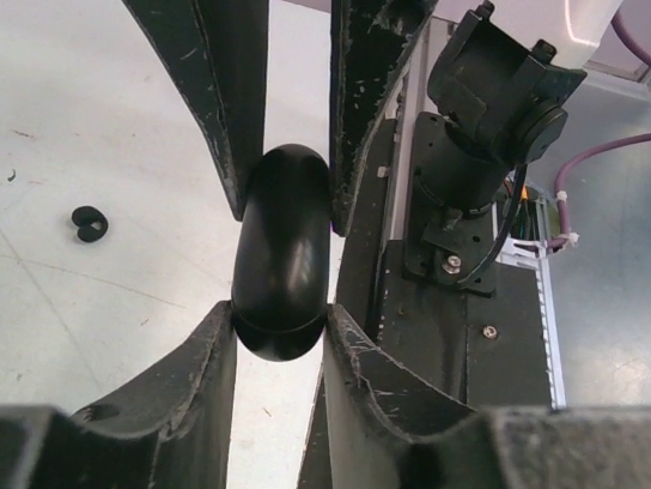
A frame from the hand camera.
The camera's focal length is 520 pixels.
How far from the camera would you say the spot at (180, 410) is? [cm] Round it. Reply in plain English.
Estimated at 7 cm.
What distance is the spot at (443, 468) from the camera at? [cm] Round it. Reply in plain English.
5 cm.
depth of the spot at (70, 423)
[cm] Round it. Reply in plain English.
Looks like 4 cm.
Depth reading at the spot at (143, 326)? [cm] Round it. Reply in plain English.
Somewhere near 31 cm.
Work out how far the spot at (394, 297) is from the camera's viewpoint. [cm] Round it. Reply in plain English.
37 cm or so.
